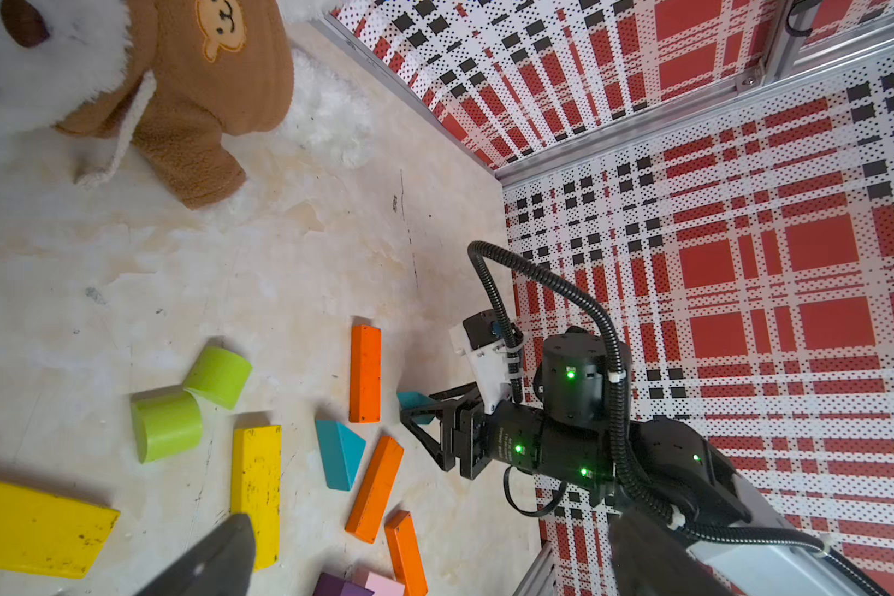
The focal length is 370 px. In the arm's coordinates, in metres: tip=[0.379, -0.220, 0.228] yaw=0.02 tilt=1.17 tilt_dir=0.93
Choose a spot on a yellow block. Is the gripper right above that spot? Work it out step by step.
Yellow block: pixel (12, 531)
Spot straight below the gripper: (124, 497)
Error right in the picture ~ -0.043 m
Error up in the picture ~ -0.009 m
Picture right, in the arm's axes = (cos(yaw), sin(yaw)) = (cos(0.02), sin(0.02)) = (1.000, 0.020)
Picture up, in the arm's axes = (-sin(yaw), cos(yaw)) = (-0.020, 1.000)
Move = error right * picture right + error up * picture up = -0.043 * (1.000, 0.020) + (-0.009) * (-0.020, 1.000) = (-0.043, -0.010) m
New position = tip + move = (0.379, -0.220) + (-0.043, -0.010) = (0.336, -0.230) m
Distance to move = sqrt((-0.043)**2 + (-0.010)**2) = 0.044 m
Lined up (within 0.02 m)? 0.044 >= 0.02, so no
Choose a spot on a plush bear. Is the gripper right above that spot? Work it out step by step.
Plush bear: pixel (158, 74)
Spot straight below the gripper: (124, 497)
Error right in the picture ~ -0.054 m, after correcting for the viewing angle (in raw pixels, the point is right of the landing spot)
Error up in the picture ~ 0.191 m
Picture right, in the arm's axes = (cos(yaw), sin(yaw)) = (cos(0.02), sin(0.02)) = (1.000, 0.020)
Picture up, in the arm's axes = (-sin(yaw), cos(yaw)) = (-0.020, 1.000)
Move = error right * picture right + error up * picture up = -0.054 * (1.000, 0.020) + 0.191 * (-0.020, 1.000) = (-0.058, 0.190) m
New position = tip + move = (0.379, -0.220) + (-0.058, 0.190) = (0.321, -0.030) m
Distance to move = sqrt((-0.058)**2 + 0.190**2) = 0.199 m
Lined up (within 0.02 m)? 0.199 >= 0.02, so no
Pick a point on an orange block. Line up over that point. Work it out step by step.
Orange block: pixel (373, 497)
Spot straight below the gripper: (124, 497)
Error right in the picture ~ 0.193 m
Error up in the picture ~ -0.011 m
Picture right, in the arm's axes = (cos(yaw), sin(yaw)) = (cos(0.02), sin(0.02)) = (1.000, 0.020)
Picture up, in the arm's axes = (-sin(yaw), cos(yaw)) = (-0.020, 1.000)
Move = error right * picture right + error up * picture up = 0.193 * (1.000, 0.020) + (-0.011) * (-0.020, 1.000) = (0.193, -0.007) m
New position = tip + move = (0.379, -0.220) + (0.193, -0.007) = (0.572, -0.227) m
Distance to move = sqrt(0.193**2 + (-0.007)**2) = 0.193 m
Lined up already (within 0.02 m)? 0.193 >= 0.02, so no
